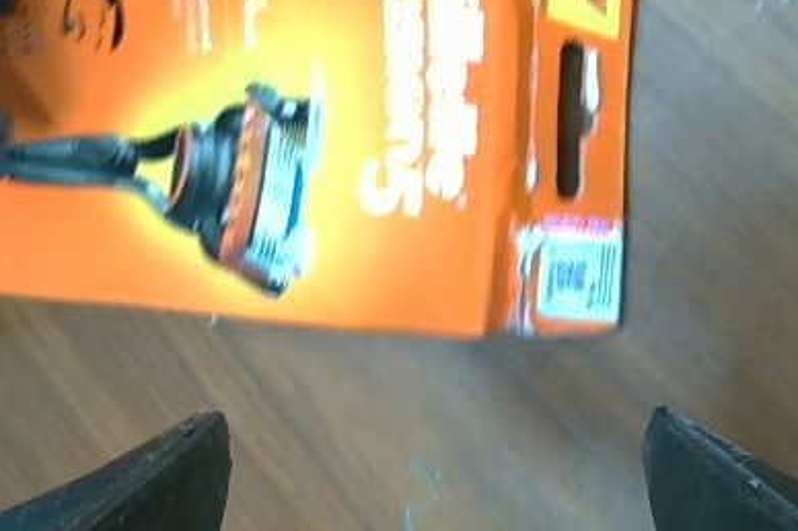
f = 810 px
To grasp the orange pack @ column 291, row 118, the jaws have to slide left.
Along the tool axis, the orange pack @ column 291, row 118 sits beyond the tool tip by three inches.
